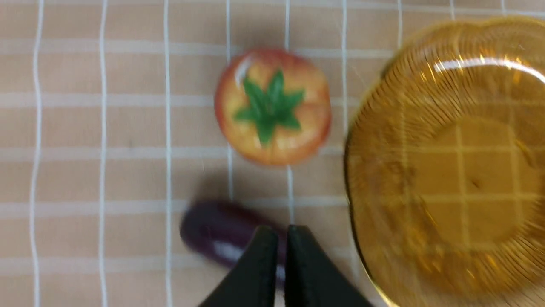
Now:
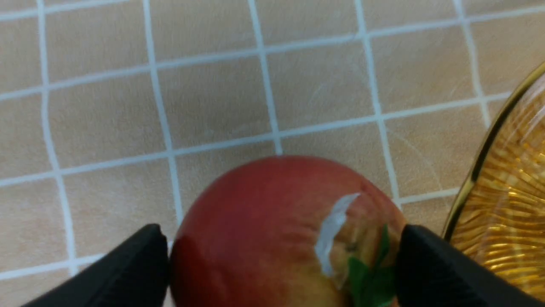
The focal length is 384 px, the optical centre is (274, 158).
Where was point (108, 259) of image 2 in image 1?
on the gripper
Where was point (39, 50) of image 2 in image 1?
out of view
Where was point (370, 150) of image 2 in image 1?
[334, 84]
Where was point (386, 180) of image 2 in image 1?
[340, 101]
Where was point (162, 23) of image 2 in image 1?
out of view
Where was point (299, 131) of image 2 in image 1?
hidden
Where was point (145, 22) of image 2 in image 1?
out of view
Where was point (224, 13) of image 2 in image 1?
out of view
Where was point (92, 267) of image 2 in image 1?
on the gripper
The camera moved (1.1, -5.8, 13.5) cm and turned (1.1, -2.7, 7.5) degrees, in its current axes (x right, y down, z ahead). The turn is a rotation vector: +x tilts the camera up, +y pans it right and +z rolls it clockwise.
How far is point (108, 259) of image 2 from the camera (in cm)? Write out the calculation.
Match in image 1: it moves with the camera, so can't triangulate
Depth by eye ≈ 9.2 cm
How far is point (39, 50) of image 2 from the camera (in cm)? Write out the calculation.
Match in image 1: out of view, so can't triangulate
Depth by eye ≈ 18.4 cm
